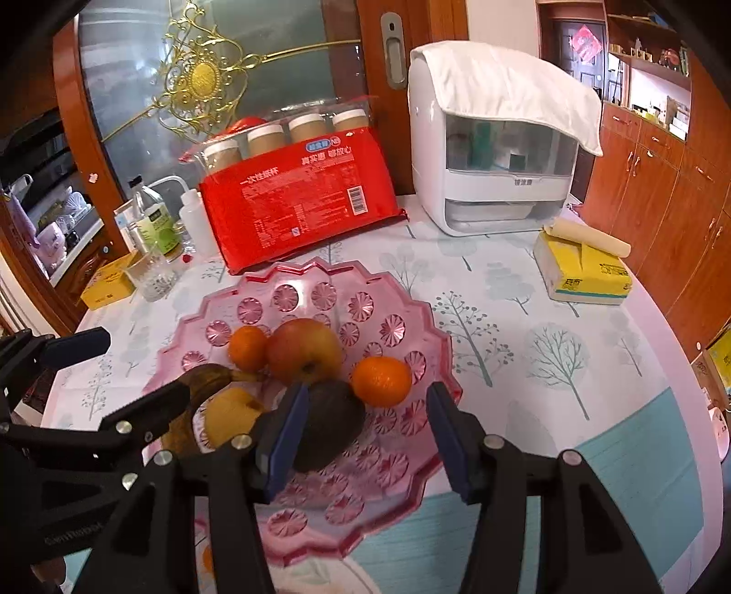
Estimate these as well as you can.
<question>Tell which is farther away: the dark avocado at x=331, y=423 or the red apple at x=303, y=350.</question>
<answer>The red apple.</answer>
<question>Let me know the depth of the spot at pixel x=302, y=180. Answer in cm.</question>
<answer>34.8 centimetres.</answer>
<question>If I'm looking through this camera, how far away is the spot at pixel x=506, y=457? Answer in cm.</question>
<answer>6.7 centimetres.</answer>
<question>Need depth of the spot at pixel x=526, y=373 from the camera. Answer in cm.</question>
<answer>24.7 centimetres.</answer>
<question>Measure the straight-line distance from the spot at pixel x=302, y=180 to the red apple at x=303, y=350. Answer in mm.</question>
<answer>249 millimetres.</answer>
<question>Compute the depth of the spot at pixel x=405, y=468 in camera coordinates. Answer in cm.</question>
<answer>16.0 centimetres.</answer>
